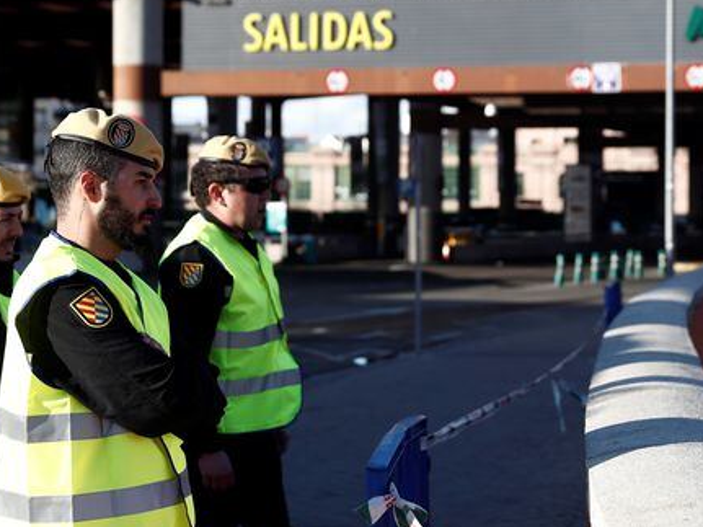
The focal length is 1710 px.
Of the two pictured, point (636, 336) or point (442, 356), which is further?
point (442, 356)

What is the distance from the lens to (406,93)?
40.2 metres

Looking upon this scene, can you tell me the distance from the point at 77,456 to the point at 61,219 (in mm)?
568

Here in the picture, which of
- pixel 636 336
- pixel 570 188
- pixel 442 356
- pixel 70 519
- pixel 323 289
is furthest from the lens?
pixel 570 188

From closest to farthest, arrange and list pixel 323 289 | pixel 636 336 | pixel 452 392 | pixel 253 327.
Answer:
pixel 253 327, pixel 636 336, pixel 452 392, pixel 323 289

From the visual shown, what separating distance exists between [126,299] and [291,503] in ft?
20.9

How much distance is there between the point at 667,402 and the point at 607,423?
428mm

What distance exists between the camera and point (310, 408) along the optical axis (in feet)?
49.3

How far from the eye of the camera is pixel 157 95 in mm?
41380

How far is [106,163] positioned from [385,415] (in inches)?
414

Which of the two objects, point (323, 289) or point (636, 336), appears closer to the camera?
point (636, 336)

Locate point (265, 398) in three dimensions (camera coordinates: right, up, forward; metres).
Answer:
(-0.30, -0.48, 6.05)

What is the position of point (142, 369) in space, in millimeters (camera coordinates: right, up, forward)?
(-451, -229, 3720)

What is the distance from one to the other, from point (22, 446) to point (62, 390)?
16 centimetres

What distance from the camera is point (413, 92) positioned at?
40.0 meters

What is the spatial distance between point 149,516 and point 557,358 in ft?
54.0

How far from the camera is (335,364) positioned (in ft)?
66.8

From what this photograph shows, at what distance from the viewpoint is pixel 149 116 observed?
41.4 metres

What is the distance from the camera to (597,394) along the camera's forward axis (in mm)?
6915

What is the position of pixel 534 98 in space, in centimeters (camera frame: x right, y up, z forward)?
(500, 451, 4674)

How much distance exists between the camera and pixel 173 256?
232 inches

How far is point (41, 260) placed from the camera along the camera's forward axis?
386cm
